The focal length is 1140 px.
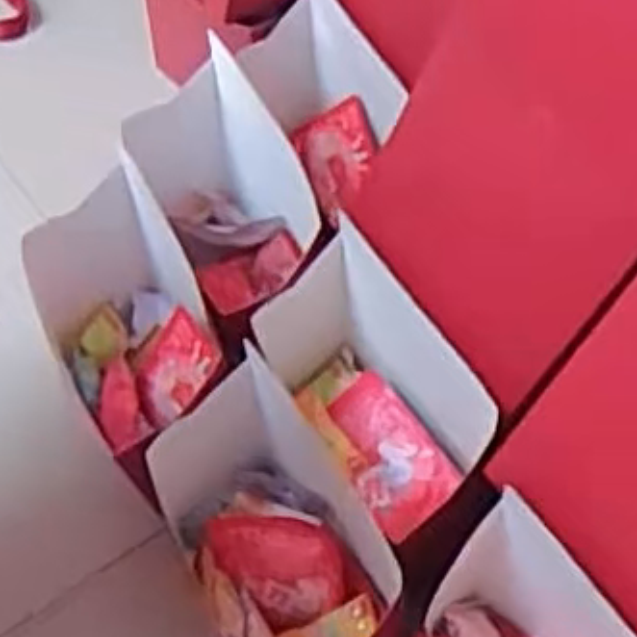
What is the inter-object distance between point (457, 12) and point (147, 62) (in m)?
0.530

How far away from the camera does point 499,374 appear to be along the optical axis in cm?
63.6

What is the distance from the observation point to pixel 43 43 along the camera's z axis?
105.3cm

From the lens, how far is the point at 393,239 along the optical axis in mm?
680

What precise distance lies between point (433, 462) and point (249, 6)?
0.323 metres

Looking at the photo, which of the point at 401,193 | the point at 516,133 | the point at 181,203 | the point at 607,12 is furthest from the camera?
the point at 181,203

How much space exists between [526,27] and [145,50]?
0.569 metres

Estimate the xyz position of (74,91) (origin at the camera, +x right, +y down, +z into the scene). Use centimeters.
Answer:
(-22.7, -21.0, 105.3)

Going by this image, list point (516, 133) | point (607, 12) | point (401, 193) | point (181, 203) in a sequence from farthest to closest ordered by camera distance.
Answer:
point (181, 203) > point (401, 193) > point (516, 133) > point (607, 12)

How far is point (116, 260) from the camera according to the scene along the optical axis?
2.426ft

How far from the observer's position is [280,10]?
76.9cm

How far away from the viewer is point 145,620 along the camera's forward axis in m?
0.704

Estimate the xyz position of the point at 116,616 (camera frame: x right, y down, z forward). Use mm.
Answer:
(-127, 188, 704)

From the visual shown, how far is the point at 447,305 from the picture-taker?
66.1cm

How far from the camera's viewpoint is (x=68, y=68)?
41.52 inches

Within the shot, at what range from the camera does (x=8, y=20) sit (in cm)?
96.4

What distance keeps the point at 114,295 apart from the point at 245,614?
9.10 inches

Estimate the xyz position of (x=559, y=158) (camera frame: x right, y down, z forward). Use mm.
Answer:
(124, -82, 596)

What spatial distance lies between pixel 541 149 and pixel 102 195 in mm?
264

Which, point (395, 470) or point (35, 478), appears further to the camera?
point (35, 478)

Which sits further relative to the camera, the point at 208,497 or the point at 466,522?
the point at 208,497

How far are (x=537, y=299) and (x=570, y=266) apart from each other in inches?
1.10

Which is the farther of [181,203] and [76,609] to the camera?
[181,203]
